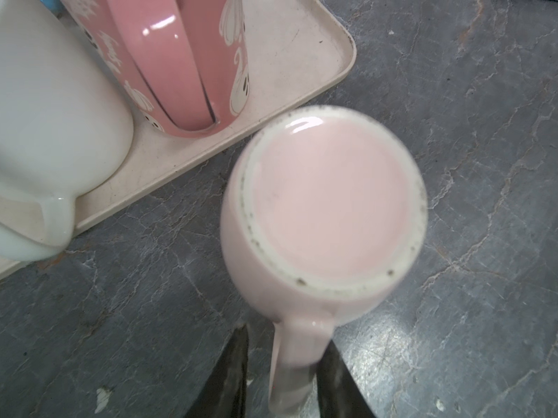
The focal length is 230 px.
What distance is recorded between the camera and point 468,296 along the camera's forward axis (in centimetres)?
15.7

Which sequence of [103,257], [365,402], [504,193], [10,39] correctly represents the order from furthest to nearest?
[504,193], [103,257], [10,39], [365,402]

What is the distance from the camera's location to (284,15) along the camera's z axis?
0.221 metres

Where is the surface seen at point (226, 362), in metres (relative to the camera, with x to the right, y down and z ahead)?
(-0.017, 0.045, 0.074)

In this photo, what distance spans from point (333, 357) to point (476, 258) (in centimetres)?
15.1

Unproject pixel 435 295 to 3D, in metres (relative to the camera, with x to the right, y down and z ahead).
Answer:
(0.105, 0.054, 0.156)

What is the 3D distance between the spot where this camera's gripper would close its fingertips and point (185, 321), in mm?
77

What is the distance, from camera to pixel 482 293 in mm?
158

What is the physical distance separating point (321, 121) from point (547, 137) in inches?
10.17

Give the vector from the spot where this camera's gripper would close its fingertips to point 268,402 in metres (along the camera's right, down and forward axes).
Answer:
(-0.007, 0.054, 0.040)

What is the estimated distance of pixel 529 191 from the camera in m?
0.182

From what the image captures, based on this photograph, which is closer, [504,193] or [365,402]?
[365,402]

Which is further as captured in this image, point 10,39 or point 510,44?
point 510,44

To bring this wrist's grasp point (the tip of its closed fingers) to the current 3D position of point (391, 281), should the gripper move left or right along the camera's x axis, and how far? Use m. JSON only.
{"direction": "right", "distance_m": 0.027}

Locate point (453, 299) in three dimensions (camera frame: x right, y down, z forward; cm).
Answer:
(11.7, 5.7, 15.6)

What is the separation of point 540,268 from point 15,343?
0.341 metres

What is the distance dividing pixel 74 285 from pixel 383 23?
328 mm

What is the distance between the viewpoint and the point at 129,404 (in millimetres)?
131

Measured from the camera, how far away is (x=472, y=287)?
6.25 inches

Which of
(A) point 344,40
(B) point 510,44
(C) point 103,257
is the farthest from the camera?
(B) point 510,44

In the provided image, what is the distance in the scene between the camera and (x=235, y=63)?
0.460 ft

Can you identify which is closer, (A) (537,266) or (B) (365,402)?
(B) (365,402)

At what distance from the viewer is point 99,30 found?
0.102 meters

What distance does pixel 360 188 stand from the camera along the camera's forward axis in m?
0.064

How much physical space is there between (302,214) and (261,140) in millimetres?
23

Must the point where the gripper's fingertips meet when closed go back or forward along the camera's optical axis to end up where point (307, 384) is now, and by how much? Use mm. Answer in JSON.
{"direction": "back", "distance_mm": 22}

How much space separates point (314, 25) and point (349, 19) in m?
0.041
